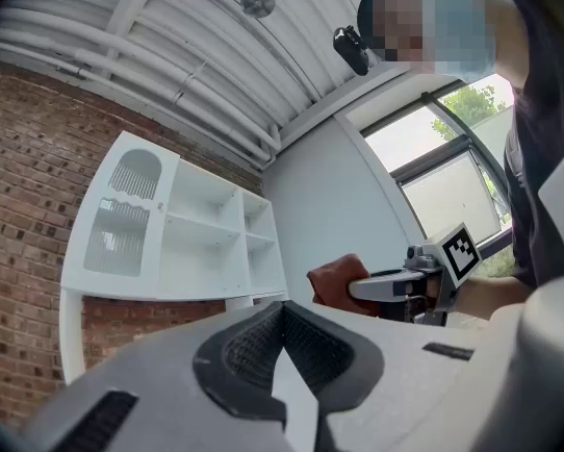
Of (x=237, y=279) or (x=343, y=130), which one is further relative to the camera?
(x=343, y=130)

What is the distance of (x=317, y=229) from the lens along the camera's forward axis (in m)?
1.278

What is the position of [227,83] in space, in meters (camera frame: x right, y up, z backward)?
(-0.514, 1.353, -1.140)

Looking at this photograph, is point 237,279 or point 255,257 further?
point 255,257

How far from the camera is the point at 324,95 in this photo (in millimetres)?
1433

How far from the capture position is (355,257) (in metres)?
0.223

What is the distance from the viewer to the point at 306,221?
4.493 ft

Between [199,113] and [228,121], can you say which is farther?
[228,121]

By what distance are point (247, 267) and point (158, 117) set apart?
1.427 metres

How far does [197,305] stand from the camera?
0.770 m

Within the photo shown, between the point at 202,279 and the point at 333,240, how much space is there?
3.079ft

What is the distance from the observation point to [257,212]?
4.107ft

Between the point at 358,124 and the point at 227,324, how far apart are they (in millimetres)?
2003

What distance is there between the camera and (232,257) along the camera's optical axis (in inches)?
33.00

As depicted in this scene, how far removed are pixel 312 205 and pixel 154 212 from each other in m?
1.159

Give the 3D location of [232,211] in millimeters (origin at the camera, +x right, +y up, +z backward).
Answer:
(-308, 88, -951)

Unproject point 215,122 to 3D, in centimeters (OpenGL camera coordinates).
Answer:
(-54.7, 86.3, -110.7)

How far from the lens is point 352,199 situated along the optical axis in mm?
1154

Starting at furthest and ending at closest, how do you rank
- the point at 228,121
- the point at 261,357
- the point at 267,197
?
the point at 267,197, the point at 228,121, the point at 261,357

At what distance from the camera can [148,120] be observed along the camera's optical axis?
0.898m

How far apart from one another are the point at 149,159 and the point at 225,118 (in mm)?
982

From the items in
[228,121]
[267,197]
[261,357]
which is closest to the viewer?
[261,357]

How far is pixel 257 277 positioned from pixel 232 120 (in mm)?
1418
